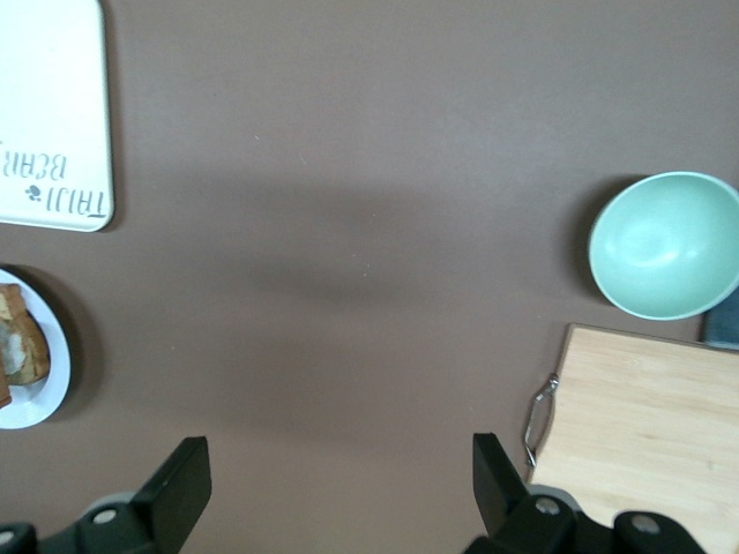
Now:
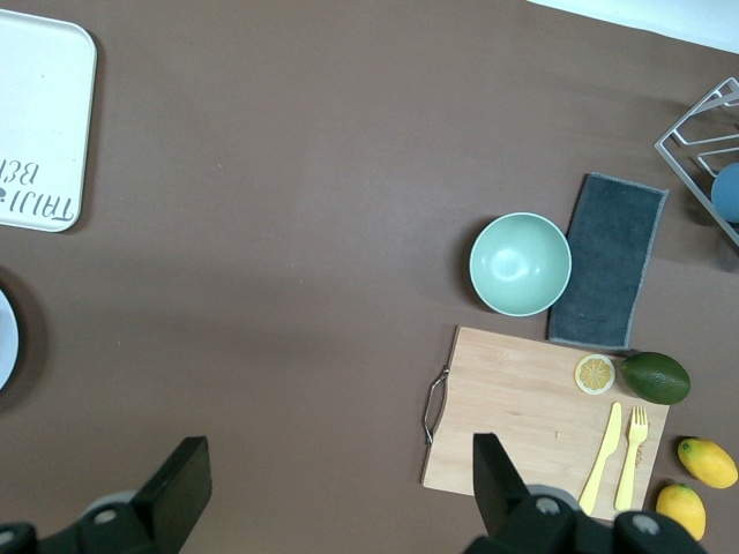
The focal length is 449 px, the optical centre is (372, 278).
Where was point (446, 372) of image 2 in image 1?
[553, 383]
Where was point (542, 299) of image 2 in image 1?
[697, 295]
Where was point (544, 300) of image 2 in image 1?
[701, 297]
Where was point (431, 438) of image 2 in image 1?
[533, 460]
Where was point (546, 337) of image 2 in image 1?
[701, 339]
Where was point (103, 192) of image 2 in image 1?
[133, 181]
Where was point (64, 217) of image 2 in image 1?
[99, 214]
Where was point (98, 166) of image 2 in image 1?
[125, 152]
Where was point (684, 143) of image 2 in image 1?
out of view
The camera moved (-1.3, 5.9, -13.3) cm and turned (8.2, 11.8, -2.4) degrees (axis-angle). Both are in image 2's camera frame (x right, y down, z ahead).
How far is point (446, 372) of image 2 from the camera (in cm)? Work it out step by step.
In image 1: (553, 383)
Lens distortion: small
With the camera's turn undone = (553, 383) rotated by (-8.2, -11.8, 2.4) degrees = (452, 451)
Parallax in y = 451 - 372 = 79 px
Pixels from centre = 451 - 278 = 173 px
Depth = (focal length * move down - pixels from centre * move ahead) / parallax = (449 * 5.9 - 173 * (-13.3)) / 79 = (2649.1 - (-2300.9)) / 79 = 4950 / 79 = 62.7 cm
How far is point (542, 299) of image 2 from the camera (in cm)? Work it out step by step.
In image 1: (697, 295)
Lens distortion: small
With the camera's turn undone = (697, 295) rotated by (-8.2, -11.8, 2.4) degrees = (575, 365)
Parallax in y = 365 - 299 = 66 px
Pixels from centre = 365 - 278 = 87 px
Depth = (focal length * move down - pixels from centre * move ahead) / parallax = (449 * 5.9 - 87 * (-13.3)) / 66 = (2649.1 - (-1157.1)) / 66 = 3806.2 / 66 = 57.7 cm
